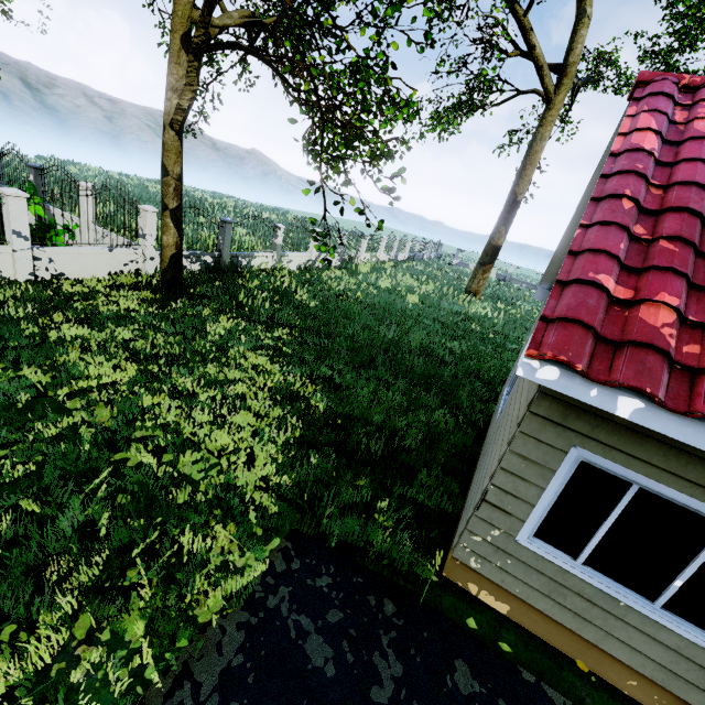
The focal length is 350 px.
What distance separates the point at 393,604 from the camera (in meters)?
4.12

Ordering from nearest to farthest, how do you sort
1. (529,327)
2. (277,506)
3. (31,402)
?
(277,506) → (31,402) → (529,327)

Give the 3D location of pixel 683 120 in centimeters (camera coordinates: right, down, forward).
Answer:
(399, -280, 425)

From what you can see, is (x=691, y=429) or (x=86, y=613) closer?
(x=691, y=429)

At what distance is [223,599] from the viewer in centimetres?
374

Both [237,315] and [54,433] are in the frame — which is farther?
[237,315]

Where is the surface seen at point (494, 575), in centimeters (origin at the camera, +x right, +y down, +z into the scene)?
(174, 274, 432)

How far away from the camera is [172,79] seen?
830cm

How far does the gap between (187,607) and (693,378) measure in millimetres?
4908

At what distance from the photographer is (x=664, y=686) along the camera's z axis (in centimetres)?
371

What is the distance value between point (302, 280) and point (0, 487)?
1319cm

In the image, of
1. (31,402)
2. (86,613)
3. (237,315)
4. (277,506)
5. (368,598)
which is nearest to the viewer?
(86,613)

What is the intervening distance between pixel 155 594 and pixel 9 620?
1160 millimetres

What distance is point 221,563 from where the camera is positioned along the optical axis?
4074 millimetres

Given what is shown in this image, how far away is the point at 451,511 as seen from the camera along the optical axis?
5867 millimetres

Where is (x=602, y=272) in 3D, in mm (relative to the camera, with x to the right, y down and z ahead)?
(2314, -741, 3270)

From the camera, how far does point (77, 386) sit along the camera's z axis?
643 centimetres

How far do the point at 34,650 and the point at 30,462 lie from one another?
2.69m

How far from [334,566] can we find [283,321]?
25.9ft

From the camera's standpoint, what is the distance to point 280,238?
16.9 metres

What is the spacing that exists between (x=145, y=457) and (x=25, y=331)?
15.2 ft

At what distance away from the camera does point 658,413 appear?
2783 mm

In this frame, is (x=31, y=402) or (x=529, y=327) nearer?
(x=31, y=402)
